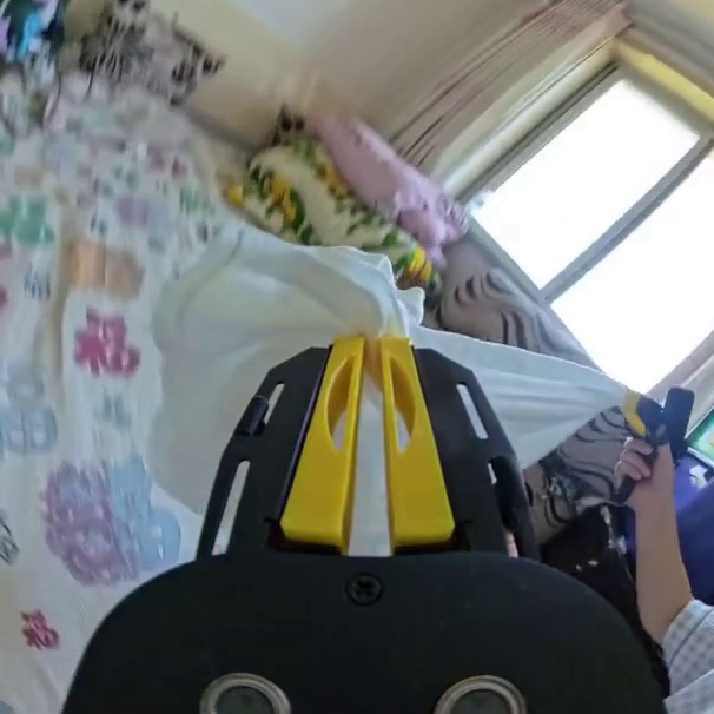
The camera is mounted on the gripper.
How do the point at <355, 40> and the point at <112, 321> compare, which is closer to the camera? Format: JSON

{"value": "point at <112, 321>"}

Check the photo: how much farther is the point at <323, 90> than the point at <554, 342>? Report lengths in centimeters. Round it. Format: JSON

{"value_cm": 42}

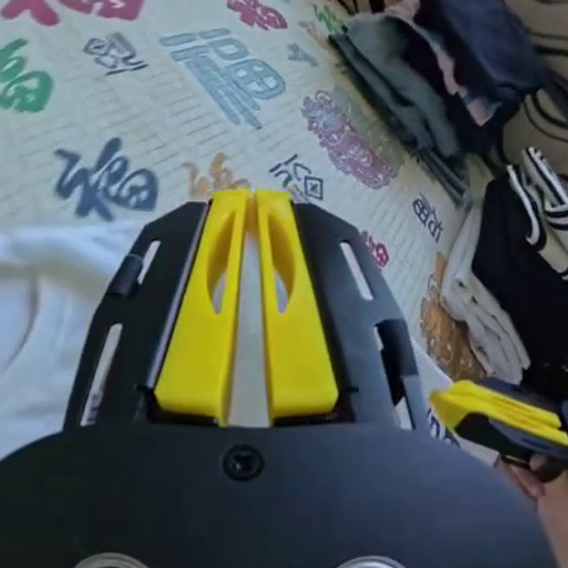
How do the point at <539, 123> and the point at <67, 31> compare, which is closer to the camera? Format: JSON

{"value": "point at <67, 31>"}

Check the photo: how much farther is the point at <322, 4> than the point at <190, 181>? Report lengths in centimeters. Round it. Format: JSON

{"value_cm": 32}

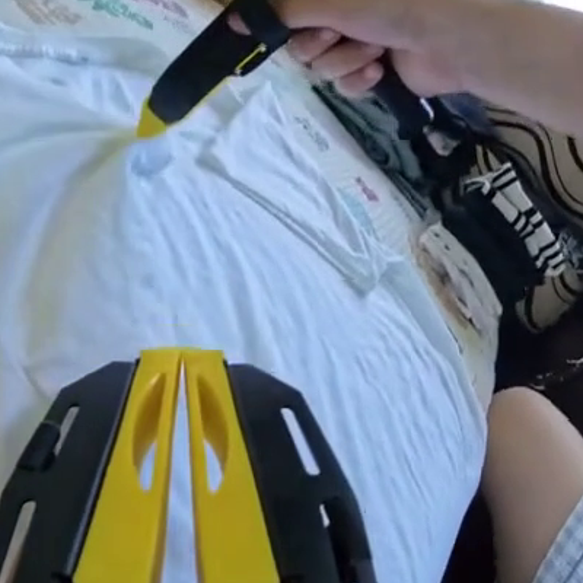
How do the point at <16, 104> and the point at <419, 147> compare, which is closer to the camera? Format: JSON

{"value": "point at <16, 104>"}

